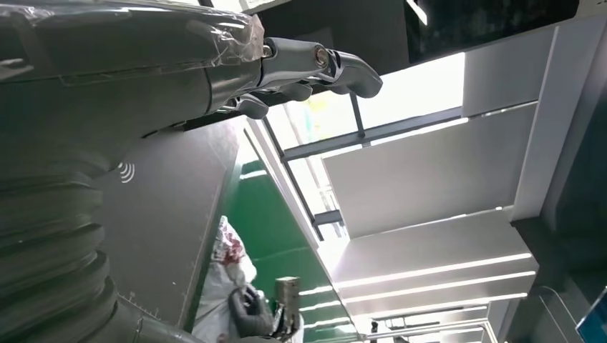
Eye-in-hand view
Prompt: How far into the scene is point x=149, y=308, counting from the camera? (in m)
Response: About 0.395 m.

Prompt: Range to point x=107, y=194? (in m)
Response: I'd say 0.373 m.

